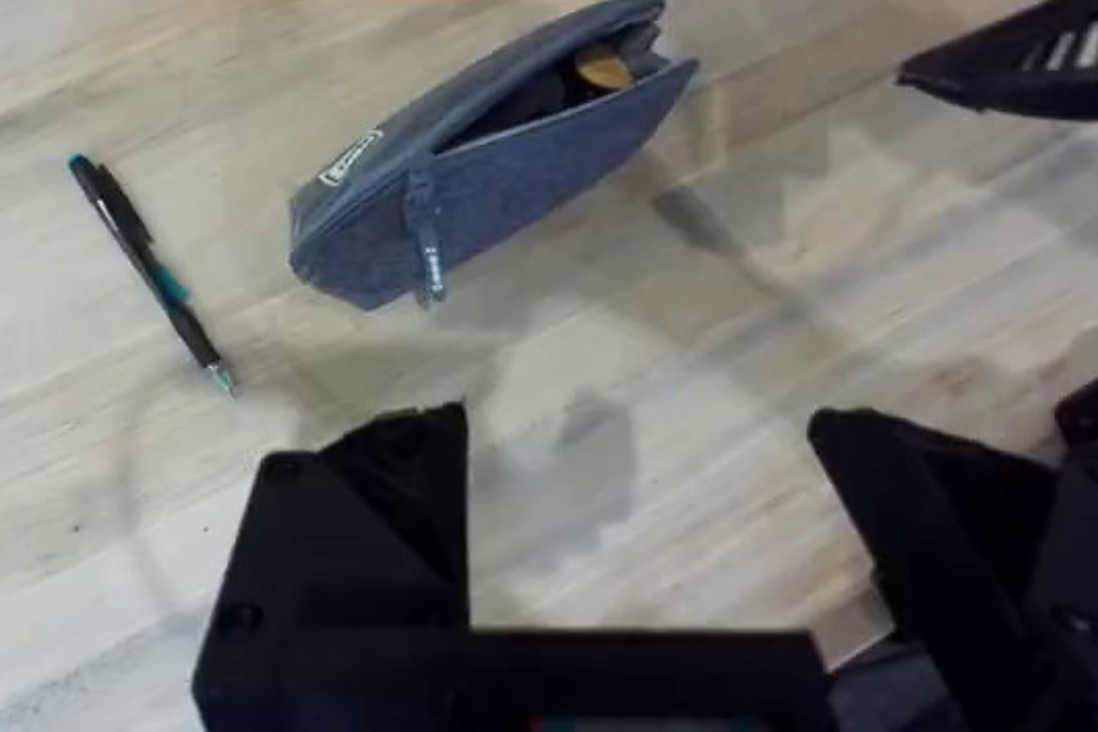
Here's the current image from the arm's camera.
**In the real world, how long is the bag at x=520, y=133?
Options: 4.9 inches | 9.3 inches**
9.3 inches

**Estimate depth: the dark pen at x=106, y=195.
Options: 33.0 inches | 70.4 inches | 150.3 inches | 15.4 inches**
15.4 inches

**Tell me how far it is between the dark pen at x=106, y=195 and the bag at x=520, y=133.
Options: 4.2 inches | 8.6 inches | 17.6 inches**
8.6 inches

